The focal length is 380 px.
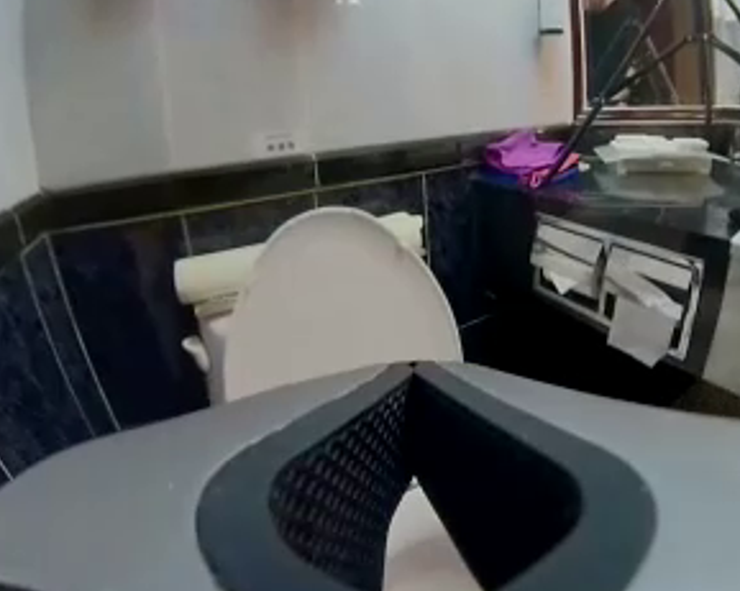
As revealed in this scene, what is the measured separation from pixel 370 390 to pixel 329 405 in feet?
0.043

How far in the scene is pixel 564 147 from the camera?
0.694 metres

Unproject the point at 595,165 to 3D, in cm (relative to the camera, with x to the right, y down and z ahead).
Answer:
(52.5, -27.7, 77.3)

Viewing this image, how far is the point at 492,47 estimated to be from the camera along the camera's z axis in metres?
0.684

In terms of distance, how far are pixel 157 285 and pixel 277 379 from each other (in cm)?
29.1

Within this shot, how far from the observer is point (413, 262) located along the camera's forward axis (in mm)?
573

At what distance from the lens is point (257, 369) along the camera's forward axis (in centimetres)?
52.8

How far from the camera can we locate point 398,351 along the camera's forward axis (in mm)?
603

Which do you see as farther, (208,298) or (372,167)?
(372,167)

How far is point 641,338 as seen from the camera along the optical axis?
543mm

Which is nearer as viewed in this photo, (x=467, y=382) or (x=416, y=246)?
(x=467, y=382)

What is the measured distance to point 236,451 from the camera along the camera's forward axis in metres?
0.078

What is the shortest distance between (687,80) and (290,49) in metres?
0.984

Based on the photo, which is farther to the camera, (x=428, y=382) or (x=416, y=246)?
(x=416, y=246)

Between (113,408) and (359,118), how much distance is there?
731mm

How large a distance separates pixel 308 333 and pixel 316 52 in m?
0.462

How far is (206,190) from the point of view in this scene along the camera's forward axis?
24.02 inches

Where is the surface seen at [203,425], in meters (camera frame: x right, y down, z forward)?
(-0.037, 0.030, 0.088)

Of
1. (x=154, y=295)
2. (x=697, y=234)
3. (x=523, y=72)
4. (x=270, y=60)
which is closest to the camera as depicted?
(x=697, y=234)

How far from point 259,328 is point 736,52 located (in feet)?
2.906

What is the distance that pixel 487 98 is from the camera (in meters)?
0.733

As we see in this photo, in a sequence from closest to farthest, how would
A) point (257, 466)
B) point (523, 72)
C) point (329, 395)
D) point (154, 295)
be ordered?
1. point (257, 466)
2. point (329, 395)
3. point (154, 295)
4. point (523, 72)

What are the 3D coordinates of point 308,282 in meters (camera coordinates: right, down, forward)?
(-0.084, -0.016, 0.537)
